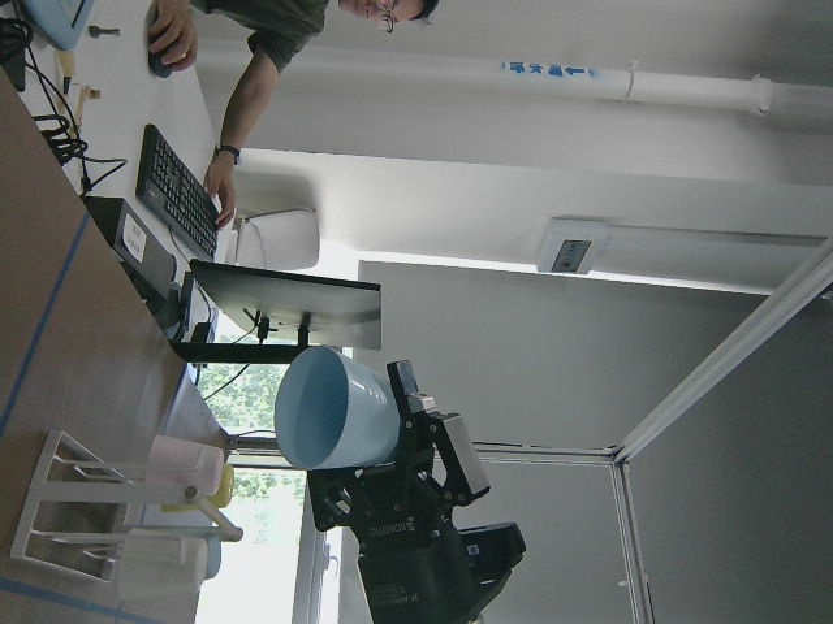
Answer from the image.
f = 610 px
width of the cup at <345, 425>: 9.3 centimetres.
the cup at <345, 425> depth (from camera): 42.2 centimetres.
